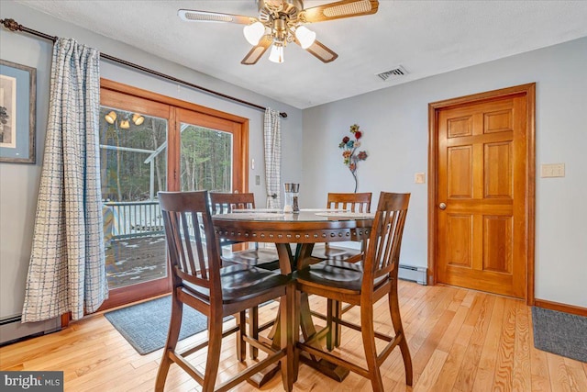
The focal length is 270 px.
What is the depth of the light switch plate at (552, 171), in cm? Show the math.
Edges: (540, 171), (565, 170)
Real size ≈ 22.0 cm
Apparent size = sqrt((565 - 540)^2 + (171 - 170)^2) = 25 px
Distance = focal length * real size / apparent size = 270 * 22.0 / 25 = 237.6 cm
